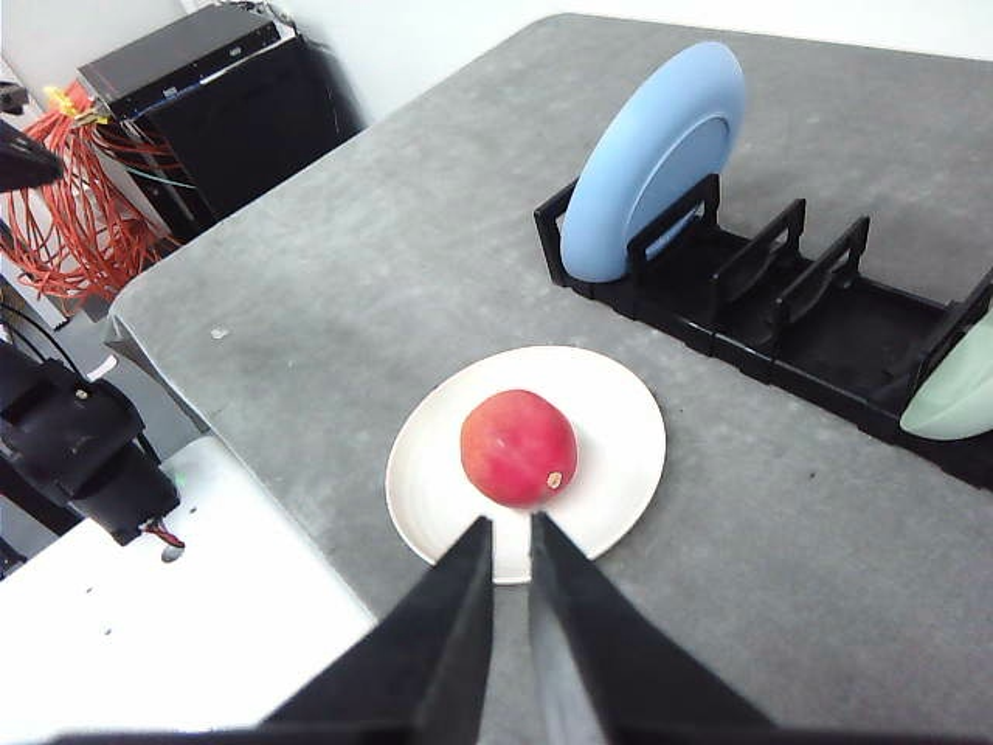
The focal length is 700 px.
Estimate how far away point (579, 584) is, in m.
0.097
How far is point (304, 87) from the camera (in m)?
1.743
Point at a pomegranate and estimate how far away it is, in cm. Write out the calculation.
Location: (518, 441)
Edge pixels: (476, 407), (560, 491)
Span in the image = √((560 - 476)² + (491 - 407)²) = 119 px
Physical span ≈ 7.7 cm
Depth = focal length · physical span / span in the image = 700 · 7.7 / 119 = 45.3 cm
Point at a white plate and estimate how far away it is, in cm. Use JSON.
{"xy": [608, 404], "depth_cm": 51.8}
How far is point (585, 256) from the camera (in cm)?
53.2
